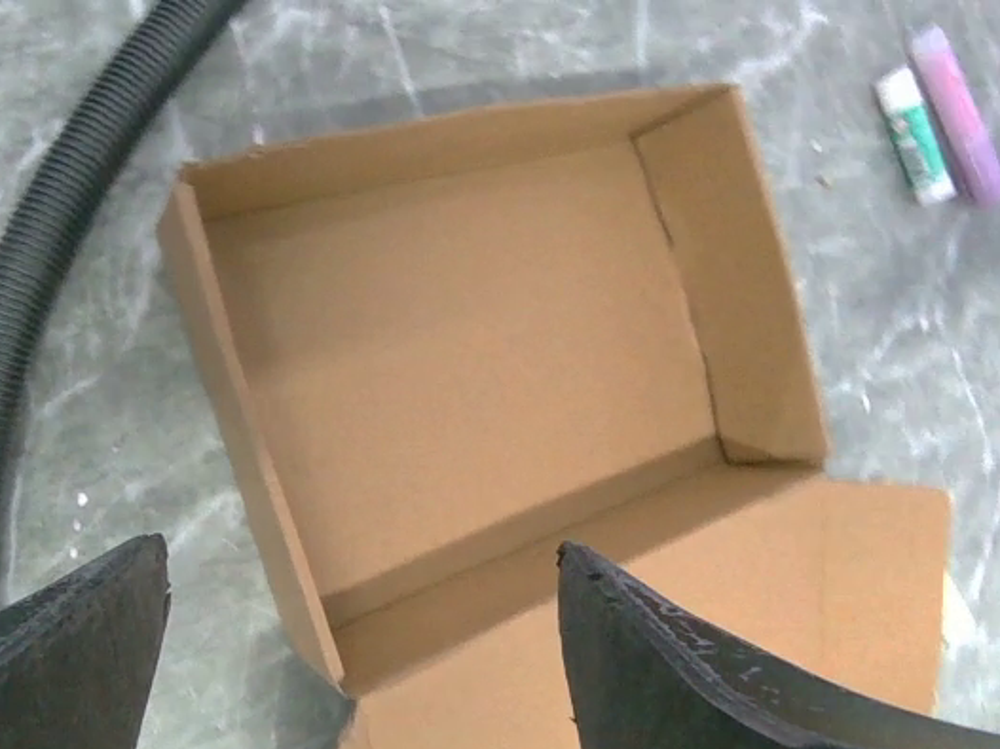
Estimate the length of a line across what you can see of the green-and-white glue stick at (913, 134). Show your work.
Physical size ≈ 8.4 cm
Endpoints: (892, 72), (937, 203)
Size in pixels = √((937 - 892)² + (203 - 72)²) = 139 px
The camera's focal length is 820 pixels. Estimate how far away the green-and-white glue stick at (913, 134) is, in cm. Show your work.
Distance from the camera = focal length · physical size / size in pixels = 820 · 8.4 / 139 = 49.6 cm
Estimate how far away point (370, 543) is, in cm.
35.8
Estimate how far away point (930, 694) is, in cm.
42.3
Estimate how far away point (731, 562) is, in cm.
37.2
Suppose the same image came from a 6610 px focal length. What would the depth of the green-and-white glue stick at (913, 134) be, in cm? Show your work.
Distance from the camera = focal length · physical size / size in pixels = 6610 · 8.4 / 139 = 399.5 cm
